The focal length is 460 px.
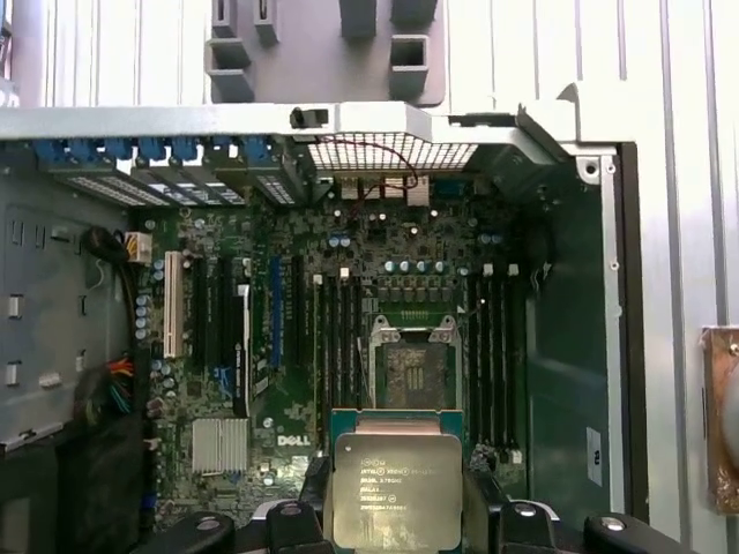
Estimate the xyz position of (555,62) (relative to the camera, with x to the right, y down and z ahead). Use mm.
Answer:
(169, -199, 408)

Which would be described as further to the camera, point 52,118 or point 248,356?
point 248,356

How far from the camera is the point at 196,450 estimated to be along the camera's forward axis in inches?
14.28

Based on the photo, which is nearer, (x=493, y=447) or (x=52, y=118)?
(x=52, y=118)

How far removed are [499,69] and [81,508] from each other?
1.511 feet

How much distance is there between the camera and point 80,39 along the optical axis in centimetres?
41.3

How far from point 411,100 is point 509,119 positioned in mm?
175

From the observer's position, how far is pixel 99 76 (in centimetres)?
41.1

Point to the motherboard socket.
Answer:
[412, 372]

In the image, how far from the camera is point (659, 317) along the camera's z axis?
0.40 metres

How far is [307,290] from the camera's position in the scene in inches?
14.87

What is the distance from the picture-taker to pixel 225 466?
36.5 cm

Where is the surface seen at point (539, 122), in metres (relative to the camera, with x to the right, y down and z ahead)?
(0.089, -0.083, 0.236)

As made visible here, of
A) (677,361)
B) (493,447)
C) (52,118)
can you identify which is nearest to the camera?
(52,118)

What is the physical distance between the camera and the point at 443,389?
1.223ft

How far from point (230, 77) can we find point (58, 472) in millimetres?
305

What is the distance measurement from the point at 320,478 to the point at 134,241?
0.961 ft

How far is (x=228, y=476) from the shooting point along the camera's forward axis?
37.1cm

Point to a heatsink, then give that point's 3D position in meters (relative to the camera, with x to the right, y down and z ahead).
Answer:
(221, 443), at (-0.117, 0.128, 0.364)

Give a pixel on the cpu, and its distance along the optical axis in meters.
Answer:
(395, 491), 0.151 meters
